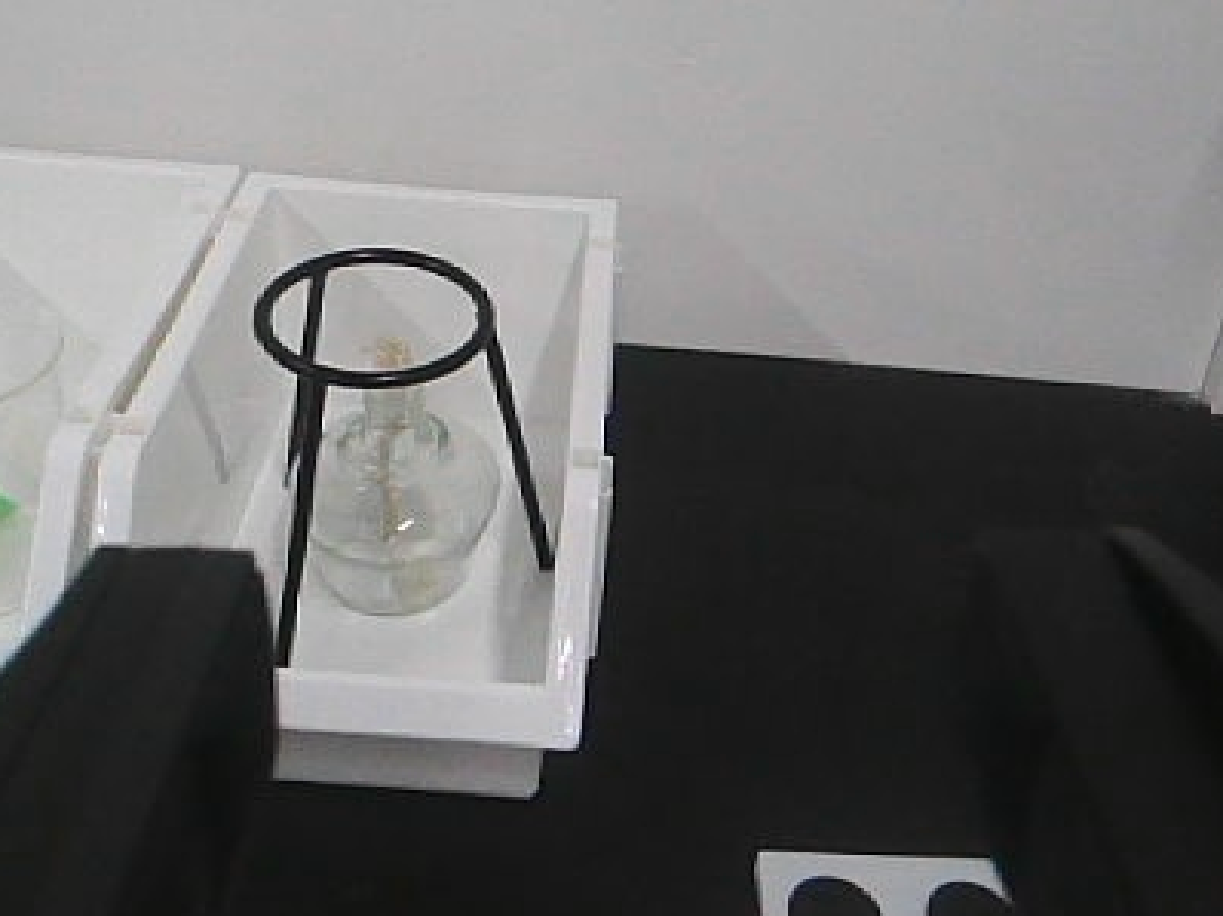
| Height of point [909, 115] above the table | 13.1 cm |
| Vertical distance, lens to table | 42.0 cm |
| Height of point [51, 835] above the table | 35.1 cm |
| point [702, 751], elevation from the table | 0.0 cm |
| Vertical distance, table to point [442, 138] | 10.1 cm |
